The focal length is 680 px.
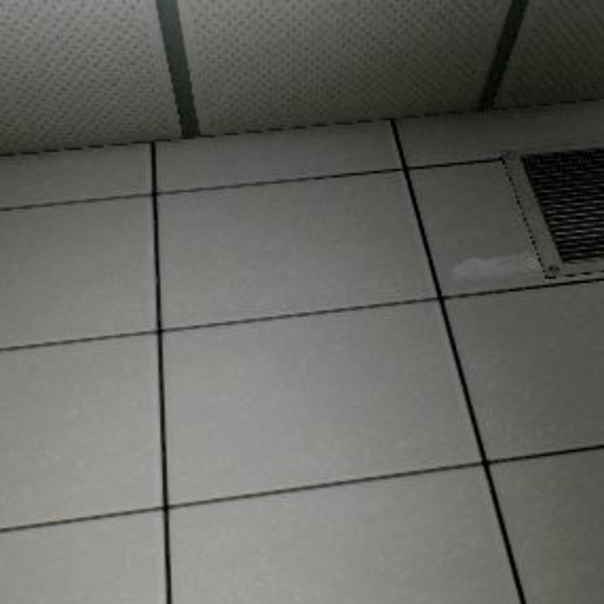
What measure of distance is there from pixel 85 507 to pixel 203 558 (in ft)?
1.05

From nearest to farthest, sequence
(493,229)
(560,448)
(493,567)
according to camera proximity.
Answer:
1. (493,567)
2. (560,448)
3. (493,229)

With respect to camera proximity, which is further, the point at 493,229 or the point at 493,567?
the point at 493,229

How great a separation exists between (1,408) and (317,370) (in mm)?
847

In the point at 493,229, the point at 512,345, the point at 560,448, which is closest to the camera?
the point at 560,448

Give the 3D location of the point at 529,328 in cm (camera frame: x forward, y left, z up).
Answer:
(193, -65, -7)

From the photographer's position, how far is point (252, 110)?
7.10 ft

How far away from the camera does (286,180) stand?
2176 millimetres

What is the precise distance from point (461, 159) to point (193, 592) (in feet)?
5.01

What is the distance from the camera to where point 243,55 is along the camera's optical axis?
1.97 m

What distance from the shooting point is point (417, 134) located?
7.47ft

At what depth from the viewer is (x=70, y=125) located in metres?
2.12

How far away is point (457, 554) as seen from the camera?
1638 mm

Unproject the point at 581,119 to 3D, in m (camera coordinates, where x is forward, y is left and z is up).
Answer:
(2.32, -0.97, 0.63)

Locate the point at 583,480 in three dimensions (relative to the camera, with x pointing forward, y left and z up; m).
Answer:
(1.72, -0.72, -0.45)

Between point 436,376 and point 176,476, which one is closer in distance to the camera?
point 176,476

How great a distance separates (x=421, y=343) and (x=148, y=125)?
3.62 feet

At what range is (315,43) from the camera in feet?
6.44

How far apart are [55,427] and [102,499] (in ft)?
0.77

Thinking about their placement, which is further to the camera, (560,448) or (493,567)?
(560,448)

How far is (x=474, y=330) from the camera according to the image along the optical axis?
1925 mm

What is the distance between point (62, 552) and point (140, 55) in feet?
4.39

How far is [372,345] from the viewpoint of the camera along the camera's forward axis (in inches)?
74.8
